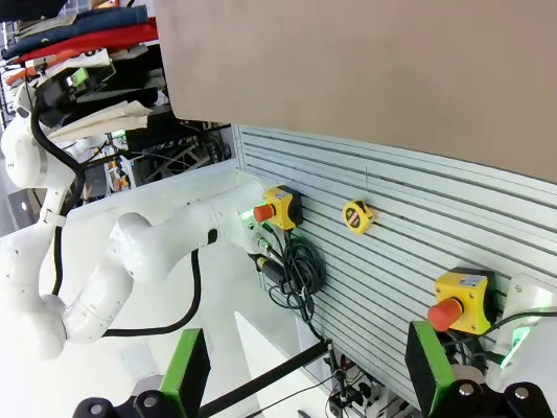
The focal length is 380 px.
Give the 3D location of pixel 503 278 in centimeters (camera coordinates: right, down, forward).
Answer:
(31.5, 9.6, 46.4)

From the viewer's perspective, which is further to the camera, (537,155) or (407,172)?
(407,172)

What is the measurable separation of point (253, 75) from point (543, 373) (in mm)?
593

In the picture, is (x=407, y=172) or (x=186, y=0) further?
(x=186, y=0)

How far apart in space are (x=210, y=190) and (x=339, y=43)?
1793mm

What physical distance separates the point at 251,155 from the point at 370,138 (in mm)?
617

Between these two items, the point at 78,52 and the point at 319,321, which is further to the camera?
the point at 78,52

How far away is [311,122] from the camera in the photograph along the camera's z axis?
510 mm

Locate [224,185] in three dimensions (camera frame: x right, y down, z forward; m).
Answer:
(-0.316, -0.137, 2.192)

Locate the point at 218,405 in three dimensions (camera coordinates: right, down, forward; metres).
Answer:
(-0.105, 0.331, 0.579)

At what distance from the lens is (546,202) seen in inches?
14.97

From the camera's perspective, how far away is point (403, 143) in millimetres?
384

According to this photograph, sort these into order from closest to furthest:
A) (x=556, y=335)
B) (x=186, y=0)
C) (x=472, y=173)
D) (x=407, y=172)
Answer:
(x=556, y=335), (x=472, y=173), (x=407, y=172), (x=186, y=0)

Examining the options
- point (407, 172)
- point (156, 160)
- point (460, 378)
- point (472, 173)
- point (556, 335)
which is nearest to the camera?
point (460, 378)

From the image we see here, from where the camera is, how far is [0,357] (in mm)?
1306

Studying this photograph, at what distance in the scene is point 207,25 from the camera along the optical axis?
67.9 centimetres

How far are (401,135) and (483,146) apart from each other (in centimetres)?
9.8

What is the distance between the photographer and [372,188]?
0.655 metres

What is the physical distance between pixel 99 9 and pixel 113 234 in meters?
1.401

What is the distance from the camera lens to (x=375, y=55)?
374 millimetres

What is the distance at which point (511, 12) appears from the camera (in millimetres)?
232

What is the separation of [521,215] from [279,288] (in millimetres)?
700

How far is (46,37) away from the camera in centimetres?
144.9
